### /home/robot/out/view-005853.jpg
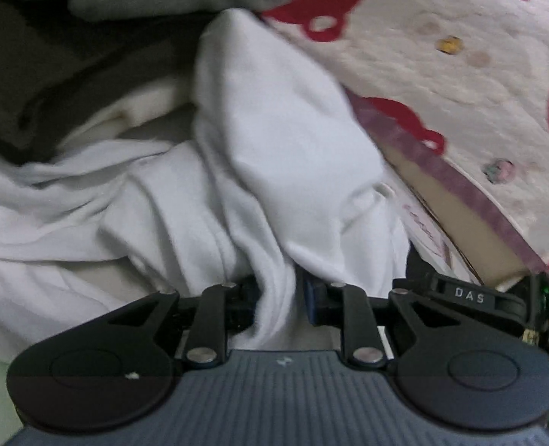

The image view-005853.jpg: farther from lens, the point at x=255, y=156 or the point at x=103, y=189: The point at x=103, y=189
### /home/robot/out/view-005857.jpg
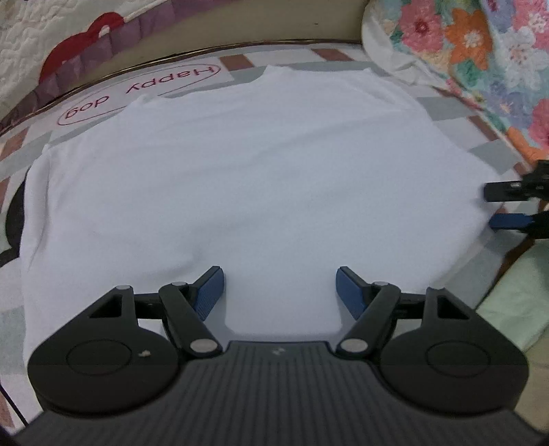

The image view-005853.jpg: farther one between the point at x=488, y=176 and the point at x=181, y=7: The point at x=488, y=176
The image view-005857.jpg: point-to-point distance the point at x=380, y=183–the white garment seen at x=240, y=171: 13.4 cm
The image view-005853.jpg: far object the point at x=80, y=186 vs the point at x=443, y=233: The point at x=443, y=233
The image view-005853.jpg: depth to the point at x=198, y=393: 5.1 cm
